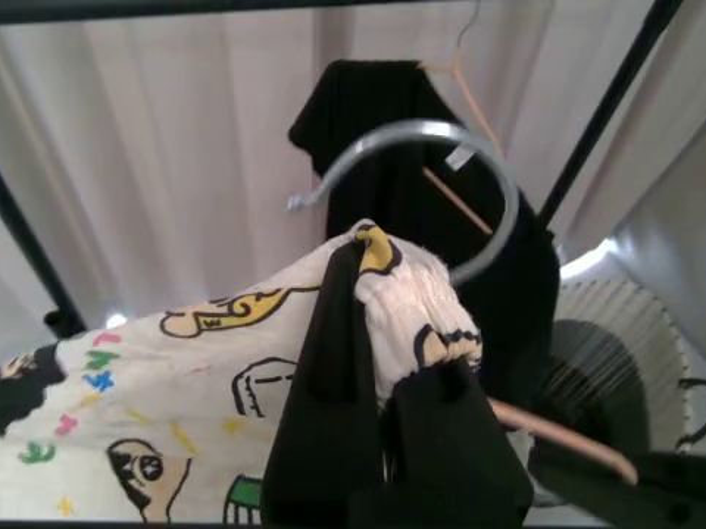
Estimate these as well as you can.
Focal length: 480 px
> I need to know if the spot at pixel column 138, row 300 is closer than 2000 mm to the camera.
Yes.
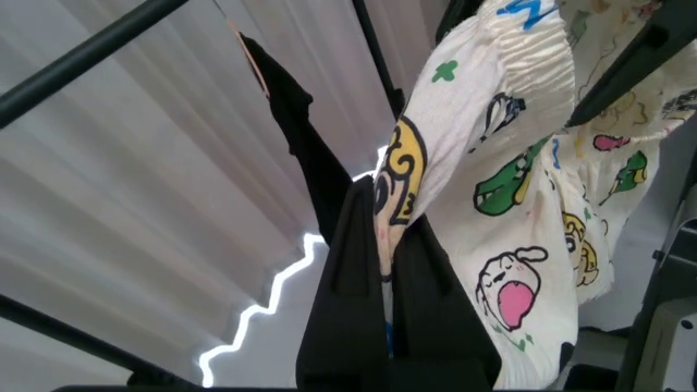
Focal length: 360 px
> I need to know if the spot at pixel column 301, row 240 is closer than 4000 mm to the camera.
Yes.
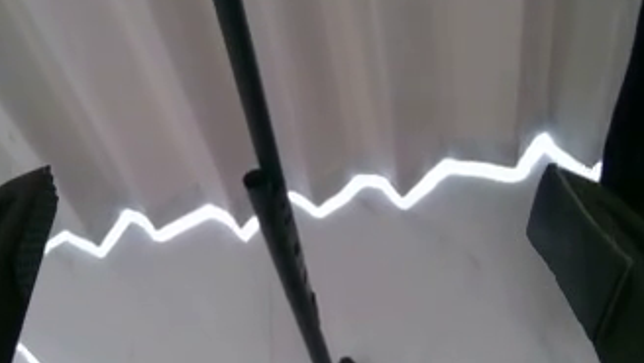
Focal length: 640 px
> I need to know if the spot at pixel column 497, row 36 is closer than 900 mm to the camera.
No.
